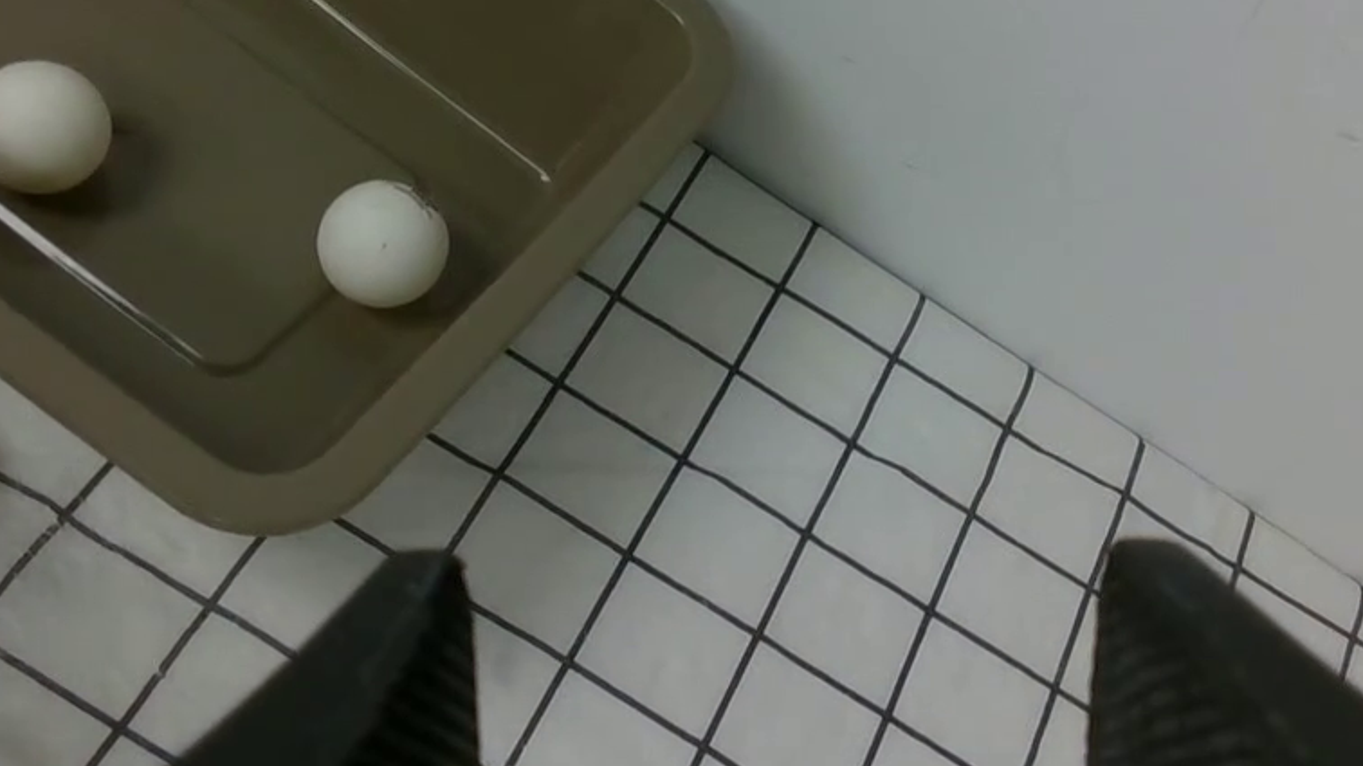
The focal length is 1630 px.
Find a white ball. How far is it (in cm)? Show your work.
Location: (383, 237)
Endpoints: (318, 244), (448, 244)
Apparent span = 448 - 318 = 130 px
Actual span ≈ 3.9 cm
Depth = focal length * actual span / apparent span = 1630 * 3.9 / 130 = 48.9 cm
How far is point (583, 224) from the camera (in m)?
0.459
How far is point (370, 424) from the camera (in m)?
0.408
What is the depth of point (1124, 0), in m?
0.470
